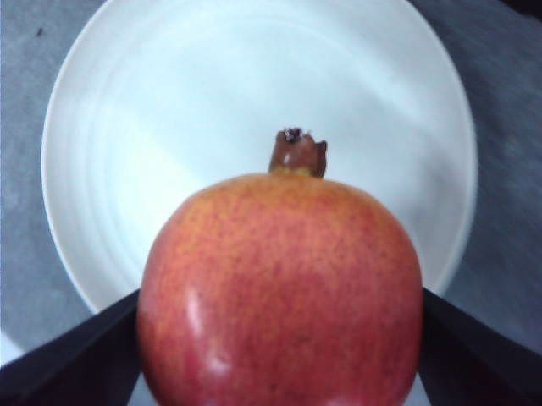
The actual distance between point [273, 88] and point [27, 90] is close to 5.5 inches.
When point [417, 52] and point [27, 90] are compared by distance to the camera, the closer is point [417, 52].
Point [146, 145] and point [417, 52] sit about 5.6 inches from each other.
